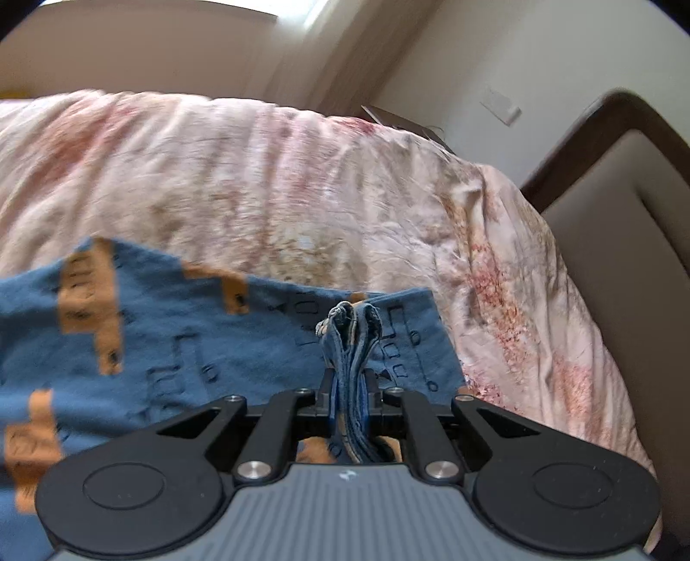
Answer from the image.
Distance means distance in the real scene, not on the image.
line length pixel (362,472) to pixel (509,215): 0.615 m.
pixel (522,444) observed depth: 0.065 m.
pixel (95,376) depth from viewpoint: 0.144 m.
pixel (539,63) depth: 0.786 m.
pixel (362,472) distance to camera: 0.061 m.
